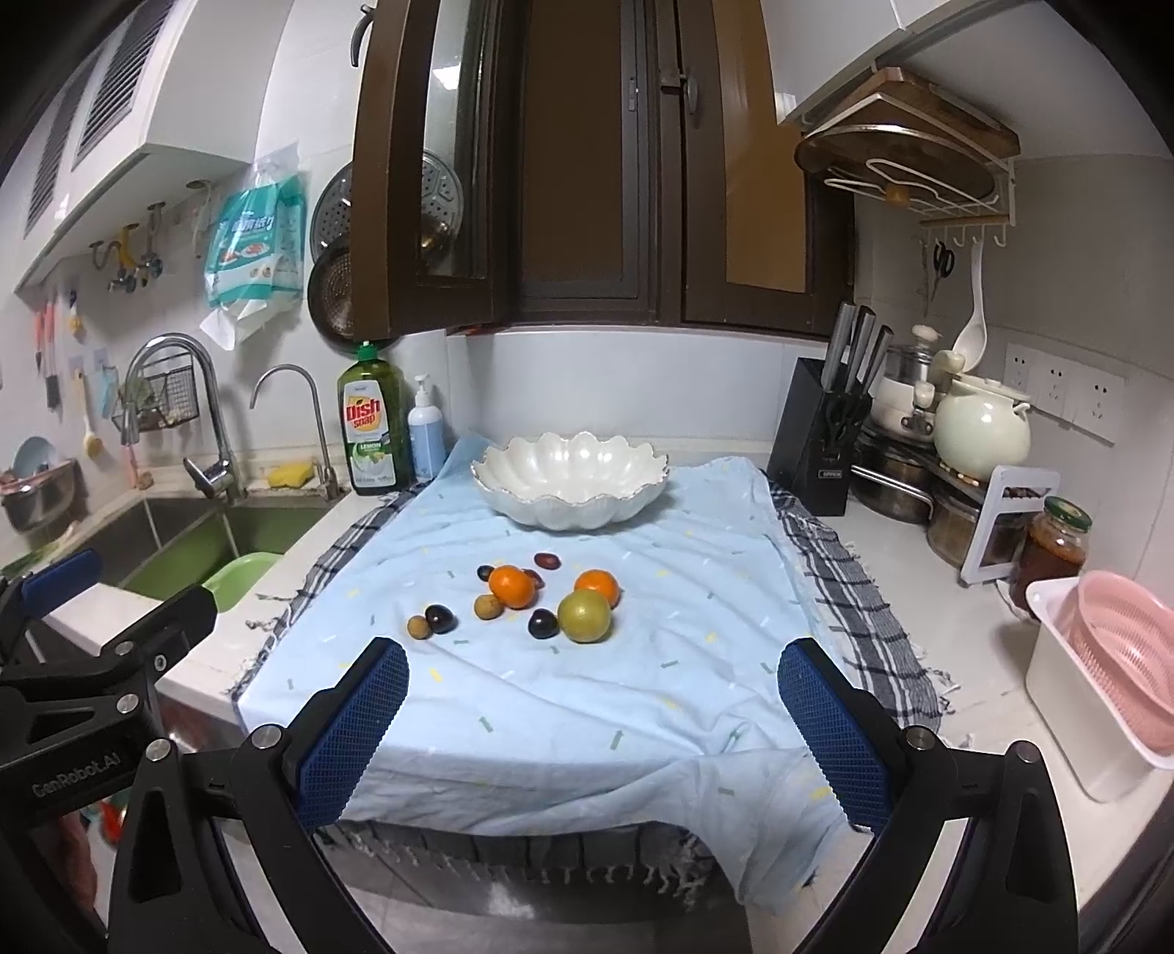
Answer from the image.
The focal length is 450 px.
Operator: Which is further off, the black knife block @ (808, 465) or the large yellow-green round fruit @ (585, 614)?
Robot: the black knife block
Operator: What's the z-distance of the white scalloped ceramic bowl @ (580, 481) from the camera?
Robot: about 73.9 cm
Operator: Width of the large yellow-green round fruit @ (585, 614) please.
Robot: about 4.8 cm
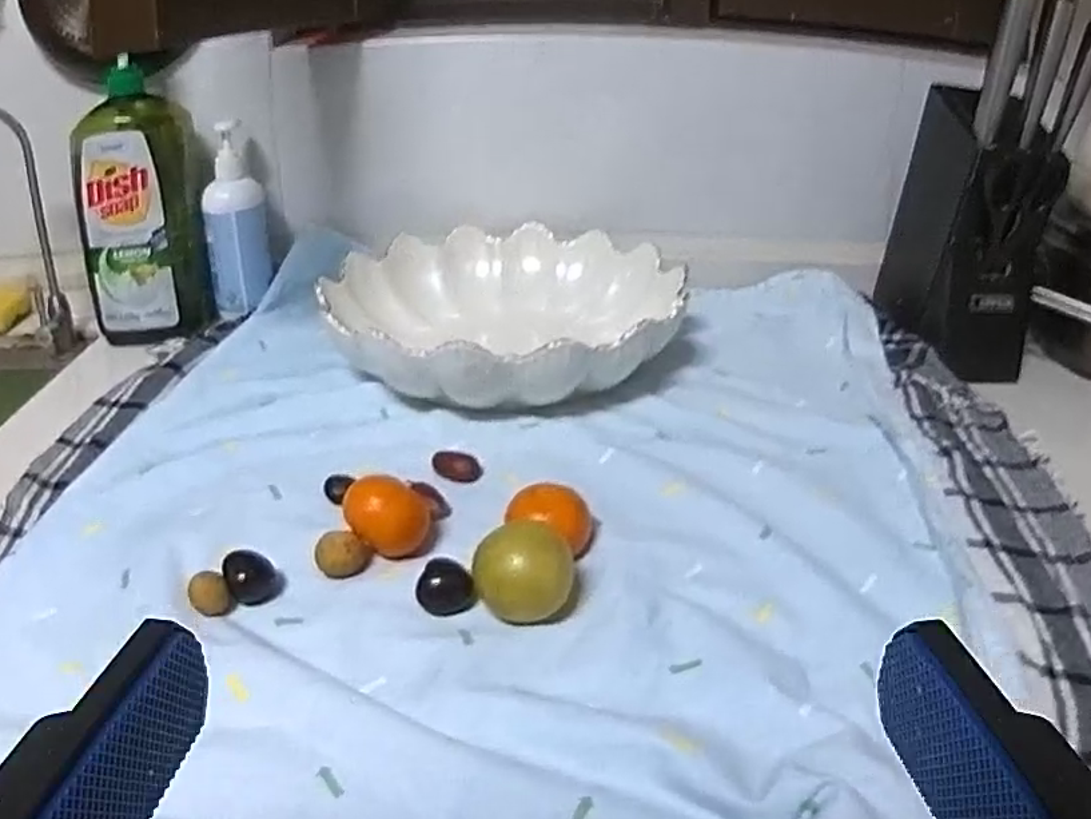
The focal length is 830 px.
Operator: Which is further off, the green dish-soap bottle @ (134, 148) or the large yellow-green round fruit @ (520, 565)?
Robot: the green dish-soap bottle
Operator: What's the z-distance of the black knife block @ (958, 294) from the camera?
Robot: about 60.2 cm
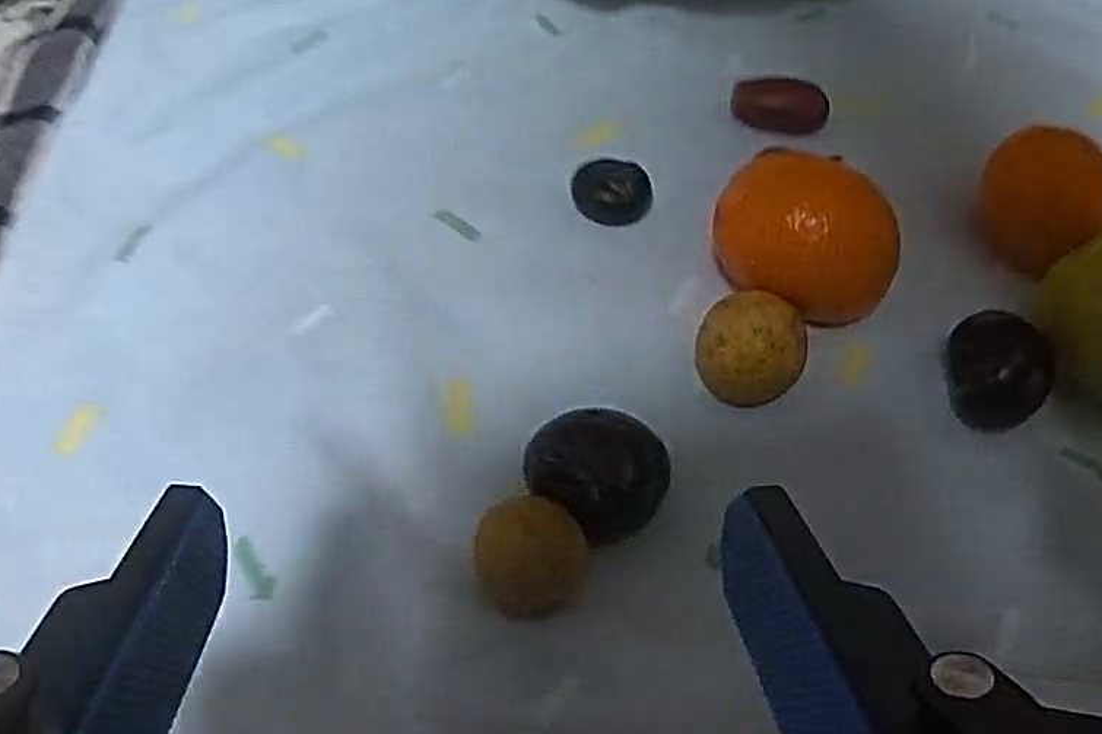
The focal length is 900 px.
Operator: What's the z-distance of the small round olive-brown fruit @ (527, 542) from the camera?
Robot: about 16.3 cm
